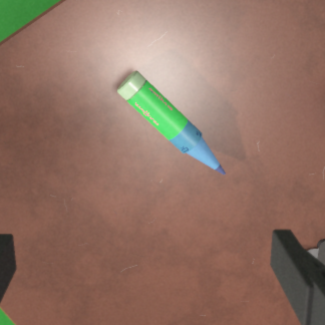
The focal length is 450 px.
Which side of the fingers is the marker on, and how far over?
16 millimetres to the right
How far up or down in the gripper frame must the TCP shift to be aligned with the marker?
8 millimetres up
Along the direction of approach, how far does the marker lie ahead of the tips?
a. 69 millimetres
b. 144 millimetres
b. 144 millimetres
